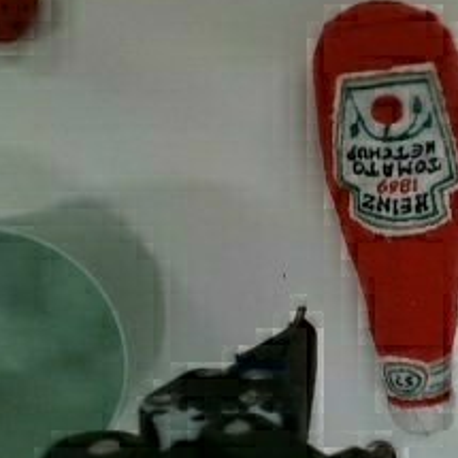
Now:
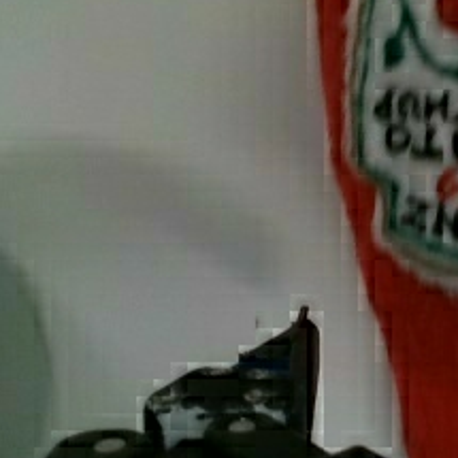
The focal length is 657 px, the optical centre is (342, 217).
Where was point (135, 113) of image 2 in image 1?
[243, 154]
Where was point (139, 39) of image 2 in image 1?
[243, 115]
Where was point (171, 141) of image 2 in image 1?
[263, 168]
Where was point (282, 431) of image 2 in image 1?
on the gripper
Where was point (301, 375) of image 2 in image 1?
on the gripper
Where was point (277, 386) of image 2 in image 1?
on the gripper
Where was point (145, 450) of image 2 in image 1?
on the gripper
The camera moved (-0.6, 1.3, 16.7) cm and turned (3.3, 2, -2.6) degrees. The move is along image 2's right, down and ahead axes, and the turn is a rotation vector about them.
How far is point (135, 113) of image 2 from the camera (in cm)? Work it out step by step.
In image 1: (243, 154)
Lens distortion: small
Without the rotation = (243, 154) rotated by (-3.3, -2, 2.6) degrees = (222, 187)
Shift in x = 222 - 135 = 87 px
Pixels from centre = 222 - 342 = -120 px
Depth = (focal length * move right - pixels from centre * move ahead) / shift = (657 * (-0.6) - (-120) * 16.7) / 87 = (-394.2 - (-2004)) / 87 = 1609.8 / 87 = 18.5 cm
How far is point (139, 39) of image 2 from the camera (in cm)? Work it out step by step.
In image 1: (243, 115)
Lens distortion: small
Without the rotation = (243, 115) rotated by (-3.3, -2, 2.6) degrees = (224, 148)
Shift in y = 148 - 39 = 109 px
Pixels from centre = 148 - 217 = -69 px
Depth = (focal length * move down - pixels from centre * move ahead) / shift = (657 * 1.3 - (-69) * 16.7) / 109 = (854.1 - (-1152.3)) / 109 = 2006.4 / 109 = 18.4 cm
